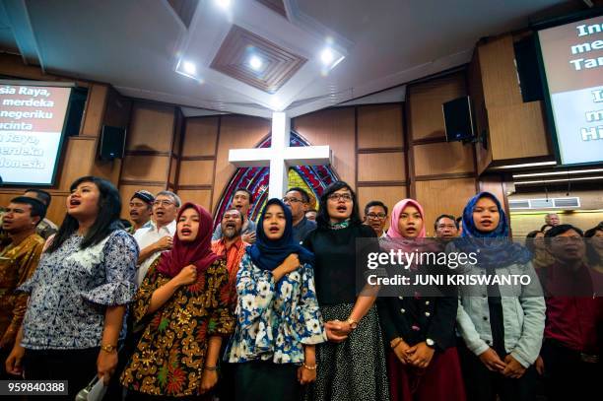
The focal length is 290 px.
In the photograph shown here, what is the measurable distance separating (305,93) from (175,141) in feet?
7.75

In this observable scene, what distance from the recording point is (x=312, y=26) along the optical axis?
10.1 feet

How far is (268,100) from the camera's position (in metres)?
4.30

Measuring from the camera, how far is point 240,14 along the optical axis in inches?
115

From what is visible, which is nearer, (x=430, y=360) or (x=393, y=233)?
(x=430, y=360)

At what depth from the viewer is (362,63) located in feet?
12.0

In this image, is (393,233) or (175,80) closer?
(393,233)

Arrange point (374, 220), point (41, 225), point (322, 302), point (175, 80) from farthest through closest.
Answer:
point (175, 80), point (41, 225), point (374, 220), point (322, 302)

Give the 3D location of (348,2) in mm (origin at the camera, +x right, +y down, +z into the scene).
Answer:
(452, -1913, 2814)

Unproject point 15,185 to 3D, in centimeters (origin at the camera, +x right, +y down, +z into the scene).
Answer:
(-389, -20, 396)

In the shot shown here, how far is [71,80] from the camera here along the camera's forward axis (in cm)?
431

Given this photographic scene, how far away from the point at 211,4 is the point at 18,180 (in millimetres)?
3555

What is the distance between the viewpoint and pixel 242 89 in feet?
13.3

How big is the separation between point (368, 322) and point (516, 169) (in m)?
3.16

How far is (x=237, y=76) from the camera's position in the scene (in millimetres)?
3844

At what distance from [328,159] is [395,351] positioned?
314 cm

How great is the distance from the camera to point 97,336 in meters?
1.19

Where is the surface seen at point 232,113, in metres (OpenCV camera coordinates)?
(-1.20, -1.50, 5.04)

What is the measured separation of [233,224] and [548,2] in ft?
12.4

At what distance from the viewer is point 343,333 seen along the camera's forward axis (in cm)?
128

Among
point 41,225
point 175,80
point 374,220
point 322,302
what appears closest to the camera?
point 322,302

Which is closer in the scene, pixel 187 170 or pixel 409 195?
pixel 409 195

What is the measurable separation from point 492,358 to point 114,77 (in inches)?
206
